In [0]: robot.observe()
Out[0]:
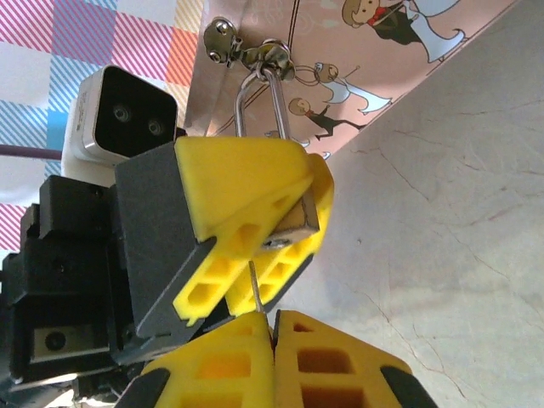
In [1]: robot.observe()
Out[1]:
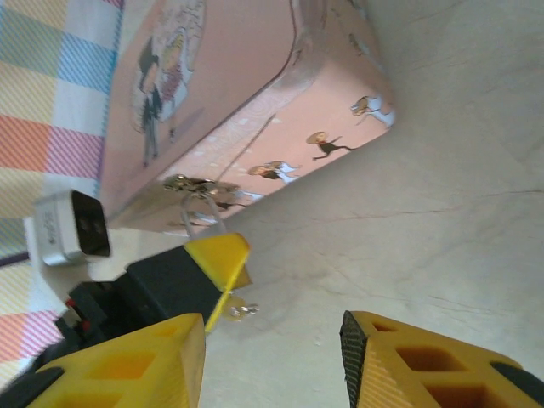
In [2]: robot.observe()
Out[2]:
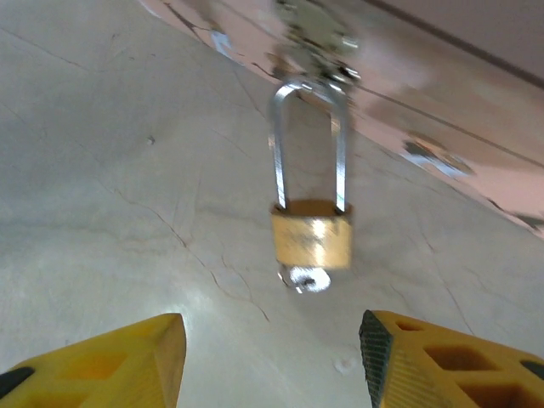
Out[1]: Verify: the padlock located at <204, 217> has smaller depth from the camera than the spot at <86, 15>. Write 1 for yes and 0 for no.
1

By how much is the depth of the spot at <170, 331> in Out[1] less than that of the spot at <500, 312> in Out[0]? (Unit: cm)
4.2

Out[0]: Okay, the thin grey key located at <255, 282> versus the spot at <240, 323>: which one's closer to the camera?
spot at <240, 323>

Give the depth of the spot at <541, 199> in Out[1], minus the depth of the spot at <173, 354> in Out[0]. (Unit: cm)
8.8

